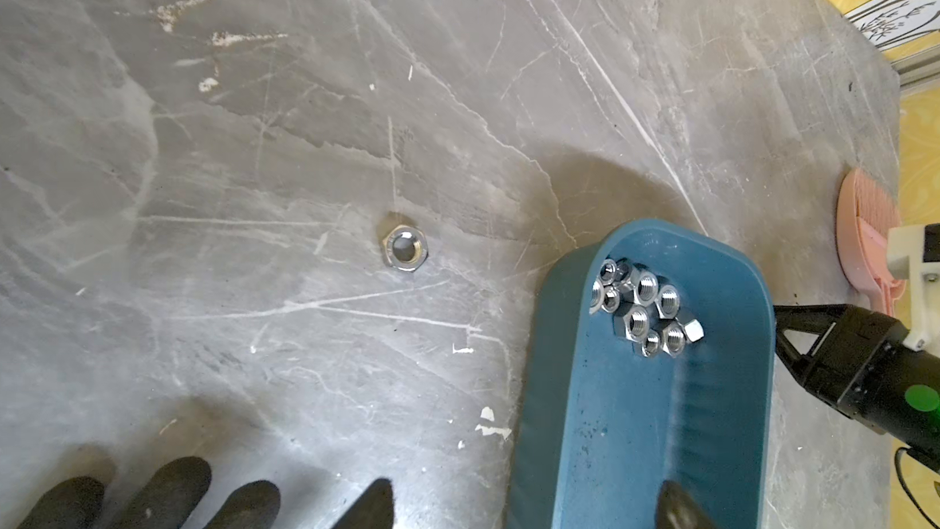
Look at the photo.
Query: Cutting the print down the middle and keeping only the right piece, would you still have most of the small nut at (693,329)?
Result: yes
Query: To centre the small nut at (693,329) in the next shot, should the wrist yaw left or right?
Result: right
